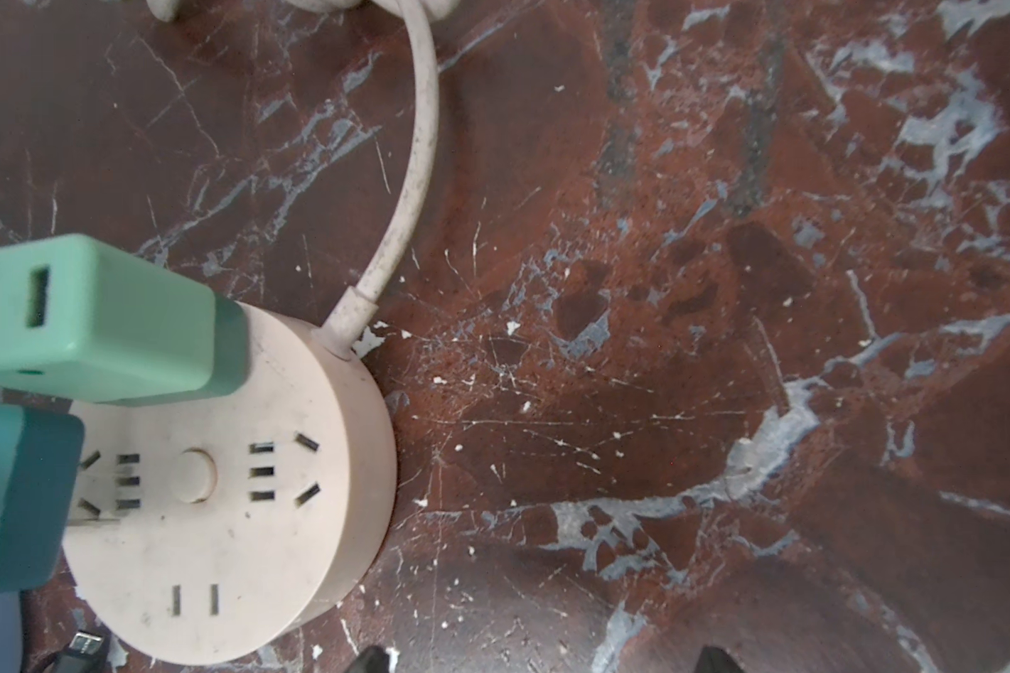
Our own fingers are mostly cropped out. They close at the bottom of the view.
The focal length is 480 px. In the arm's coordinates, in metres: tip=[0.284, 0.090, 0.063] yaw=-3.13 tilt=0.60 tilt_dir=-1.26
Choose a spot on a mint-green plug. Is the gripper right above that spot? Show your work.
Mint-green plug: at (79, 318)
Spot straight below the gripper: (566, 587)
Error right in the picture ≈ -0.087 m
Error up in the picture ≈ 0.065 m
Picture right, in the arm's axes = (cos(yaw), sin(yaw)) = (cos(-3.13), sin(-3.13)) = (-1.000, -0.012)
Picture up, in the arm's axes = (-sin(yaw), cos(yaw)) = (0.012, -1.000)
Move = error right × picture right + error up × picture up = -0.087 × (-1.000, -0.012) + 0.065 × (0.012, -1.000) = (0.088, -0.064) m
Goal = tip + move = (0.284, 0.090) + (0.088, -0.064) = (0.372, 0.026) m
Distance to move = √(0.088² + (-0.064)²) = 0.109 m
Lined up (within 0.02 m)? 0.109 ≥ 0.02, so no
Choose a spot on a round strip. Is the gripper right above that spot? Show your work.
Round strip: at (224, 556)
Spot straight below the gripper: (566, 587)
Error right in the picture ≈ -0.095 m
Error up in the picture ≈ 0.012 m
Picture right, in the arm's axes = (cos(yaw), sin(yaw)) = (cos(-3.13), sin(-3.13)) = (-1.000, -0.012)
Picture up, in the arm's axes = (-sin(yaw), cos(yaw)) = (0.012, -1.000)
Move = error right × picture right + error up × picture up = -0.095 × (-1.000, -0.012) + 0.012 × (0.012, -1.000) = (0.095, -0.011) m
Goal = tip + move = (0.284, 0.090) + (0.095, -0.011) = (0.379, 0.079) m
Distance to move = √(0.095² + (-0.011)²) = 0.096 m
Lined up (within 0.02 m)? 0.096 ≥ 0.02, so no
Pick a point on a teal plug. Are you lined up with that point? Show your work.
Teal plug: at (4, 496)
Spot straight below the gripper: (566, 587)
Error right in the picture ≈ -0.121 m
Error up in the picture ≈ 0.031 m
Picture right, in the arm's axes = (cos(yaw), sin(yaw)) = (cos(-3.13), sin(-3.13)) = (-1.000, -0.012)
Picture up, in the arm's axes = (-sin(yaw), cos(yaw)) = (0.012, -1.000)
Move = error right × picture right + error up × picture up = -0.121 × (-1.000, -0.012) + 0.031 × (0.012, -1.000) = (0.121, -0.030) m
Goal = tip + move = (0.284, 0.090) + (0.121, -0.030) = (0.405, 0.060) m
Distance to move = √(0.121² + (-0.030)²) = 0.125 m
Lined up (within 0.02 m)? 0.125 ≥ 0.02, so no
